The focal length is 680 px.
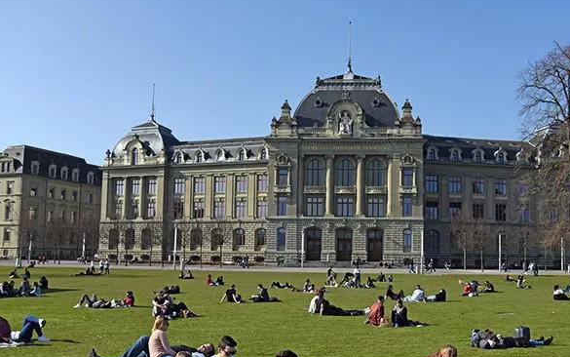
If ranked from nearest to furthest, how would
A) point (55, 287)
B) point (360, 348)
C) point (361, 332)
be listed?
1. point (360, 348)
2. point (361, 332)
3. point (55, 287)

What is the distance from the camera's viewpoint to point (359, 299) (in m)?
36.1

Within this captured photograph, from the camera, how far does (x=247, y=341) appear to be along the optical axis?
19381mm

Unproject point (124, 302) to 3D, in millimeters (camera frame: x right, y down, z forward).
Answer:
(-7212, 5596, 30903)

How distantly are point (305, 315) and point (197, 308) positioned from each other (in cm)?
563

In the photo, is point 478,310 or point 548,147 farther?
point 548,147

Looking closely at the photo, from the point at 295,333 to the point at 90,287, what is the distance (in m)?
26.8

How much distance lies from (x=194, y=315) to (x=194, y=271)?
1915 inches

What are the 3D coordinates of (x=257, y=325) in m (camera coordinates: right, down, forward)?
(-0.95, 5.12, 23.69)

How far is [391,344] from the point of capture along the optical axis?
18.9 meters

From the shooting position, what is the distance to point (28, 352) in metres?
17.3

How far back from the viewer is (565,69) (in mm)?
50357

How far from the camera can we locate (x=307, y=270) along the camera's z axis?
78.4 meters

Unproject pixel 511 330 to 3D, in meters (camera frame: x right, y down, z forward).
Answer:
(7.57, 5.08, 22.22)

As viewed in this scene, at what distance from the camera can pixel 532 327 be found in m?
23.2

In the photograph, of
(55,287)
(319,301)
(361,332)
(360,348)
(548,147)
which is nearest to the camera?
(360,348)

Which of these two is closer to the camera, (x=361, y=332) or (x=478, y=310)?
(x=361, y=332)

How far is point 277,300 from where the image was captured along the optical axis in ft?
116

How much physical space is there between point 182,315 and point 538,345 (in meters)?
13.5

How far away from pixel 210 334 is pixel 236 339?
1.62m

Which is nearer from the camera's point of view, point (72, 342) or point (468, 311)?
point (72, 342)

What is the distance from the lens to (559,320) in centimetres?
2546

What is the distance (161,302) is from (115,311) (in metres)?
4.16
